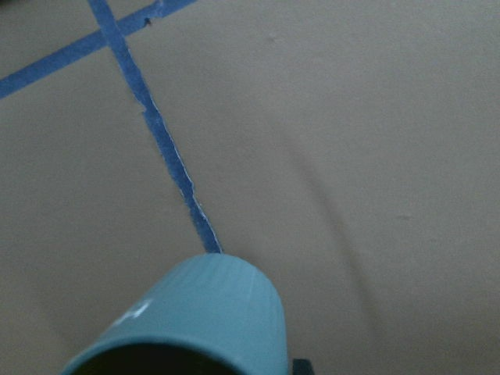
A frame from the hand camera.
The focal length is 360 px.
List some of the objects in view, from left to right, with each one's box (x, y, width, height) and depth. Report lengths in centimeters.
- blue tape: [0, 0, 195, 99], 20.0 cm
- blue tape: [88, 0, 135, 253], 20.0 cm

